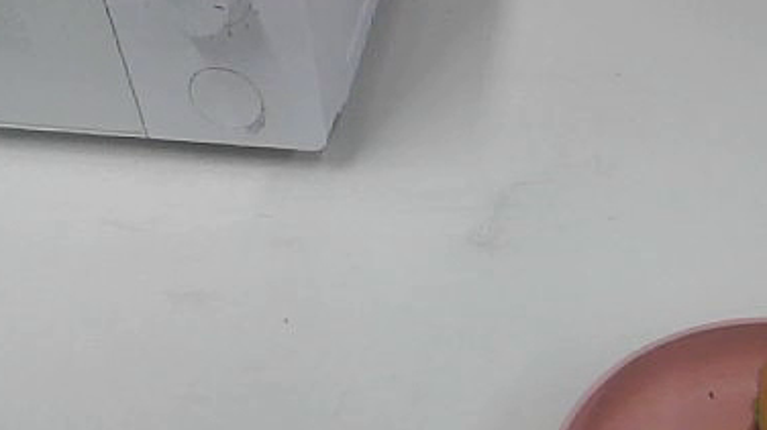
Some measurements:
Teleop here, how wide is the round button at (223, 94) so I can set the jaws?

3.4 cm

